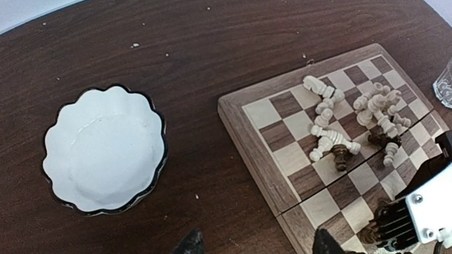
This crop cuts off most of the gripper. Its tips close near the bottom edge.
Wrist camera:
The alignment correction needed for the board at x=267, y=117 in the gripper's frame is 0.01 m right and 0.04 m down.
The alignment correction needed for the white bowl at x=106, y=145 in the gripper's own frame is 0.17 m left and 0.06 m down.
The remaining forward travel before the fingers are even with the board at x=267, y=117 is 0.20 m.
